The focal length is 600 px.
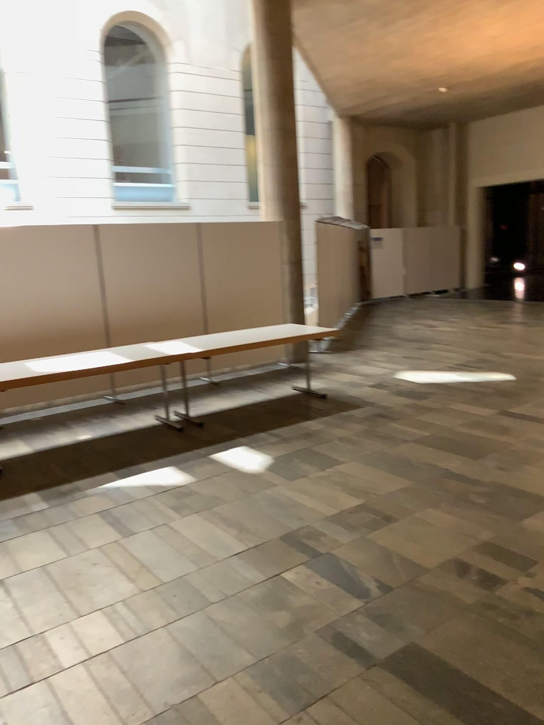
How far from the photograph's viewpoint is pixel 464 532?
3.22 meters

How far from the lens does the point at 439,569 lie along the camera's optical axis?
2879 millimetres

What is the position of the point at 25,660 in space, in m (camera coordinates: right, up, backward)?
(-0.98, -1.22, -2.41)

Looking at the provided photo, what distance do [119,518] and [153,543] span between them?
1.48 ft

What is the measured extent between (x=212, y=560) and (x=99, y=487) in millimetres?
1425

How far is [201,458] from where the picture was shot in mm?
4684

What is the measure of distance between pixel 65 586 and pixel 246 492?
1.34m

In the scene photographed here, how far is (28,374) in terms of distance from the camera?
15.2 feet

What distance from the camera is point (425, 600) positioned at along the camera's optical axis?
8.67 feet

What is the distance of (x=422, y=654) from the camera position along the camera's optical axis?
230 cm

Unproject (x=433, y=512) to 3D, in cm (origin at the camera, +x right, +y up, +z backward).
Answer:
(94, -91, -348)

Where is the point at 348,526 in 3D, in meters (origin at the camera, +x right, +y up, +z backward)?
(0.43, -0.96, -3.37)

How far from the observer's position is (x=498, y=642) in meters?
2.35

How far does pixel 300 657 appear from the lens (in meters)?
2.33

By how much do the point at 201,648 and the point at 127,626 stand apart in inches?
15.0

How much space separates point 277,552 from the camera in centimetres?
315
